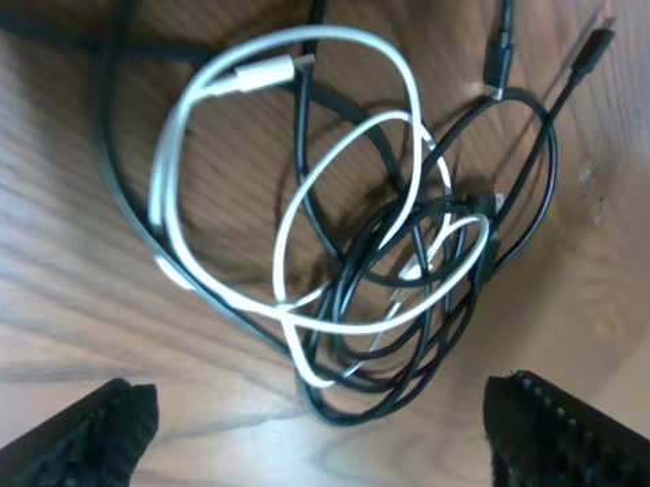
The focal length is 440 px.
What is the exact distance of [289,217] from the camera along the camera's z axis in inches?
6.50

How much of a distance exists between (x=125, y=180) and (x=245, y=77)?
1.88 inches

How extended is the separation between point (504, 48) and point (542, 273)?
0.675ft

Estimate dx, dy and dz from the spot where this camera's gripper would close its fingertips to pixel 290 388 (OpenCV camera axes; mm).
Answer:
(-16, 42, 135)

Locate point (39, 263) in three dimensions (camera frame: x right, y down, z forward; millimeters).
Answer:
(-85, 6, 129)

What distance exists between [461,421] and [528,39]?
328 mm

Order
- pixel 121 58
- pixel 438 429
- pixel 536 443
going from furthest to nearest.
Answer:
pixel 438 429 → pixel 121 58 → pixel 536 443

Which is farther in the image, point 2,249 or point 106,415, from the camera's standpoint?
point 2,249

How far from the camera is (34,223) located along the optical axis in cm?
12.3

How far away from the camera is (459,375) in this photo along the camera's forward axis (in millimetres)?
346

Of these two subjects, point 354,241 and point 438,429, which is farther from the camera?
point 438,429

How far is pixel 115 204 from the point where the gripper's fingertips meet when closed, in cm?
8.7

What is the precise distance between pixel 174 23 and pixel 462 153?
14.5cm

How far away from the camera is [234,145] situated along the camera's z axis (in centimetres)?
14.6

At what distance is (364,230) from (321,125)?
0.048 meters

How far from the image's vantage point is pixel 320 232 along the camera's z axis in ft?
0.592

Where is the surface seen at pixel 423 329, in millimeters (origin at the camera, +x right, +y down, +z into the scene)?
(56, 49, 254)

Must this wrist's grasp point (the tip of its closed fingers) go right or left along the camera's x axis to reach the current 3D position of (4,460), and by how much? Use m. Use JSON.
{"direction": "left", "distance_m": 0.042}

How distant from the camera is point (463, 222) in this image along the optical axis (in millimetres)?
218

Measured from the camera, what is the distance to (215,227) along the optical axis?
158 mm

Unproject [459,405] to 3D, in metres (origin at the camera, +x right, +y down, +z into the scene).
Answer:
(0.116, 0.140, 0.380)

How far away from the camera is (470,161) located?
22.1 centimetres

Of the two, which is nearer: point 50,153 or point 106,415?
point 106,415

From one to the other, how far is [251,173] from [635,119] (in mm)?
288

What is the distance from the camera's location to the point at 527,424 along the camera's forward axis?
0.078 m

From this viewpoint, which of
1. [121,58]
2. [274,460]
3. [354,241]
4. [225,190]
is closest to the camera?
[121,58]

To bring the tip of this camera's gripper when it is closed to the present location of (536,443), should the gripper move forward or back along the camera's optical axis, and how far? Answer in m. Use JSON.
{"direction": "back", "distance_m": 0.021}
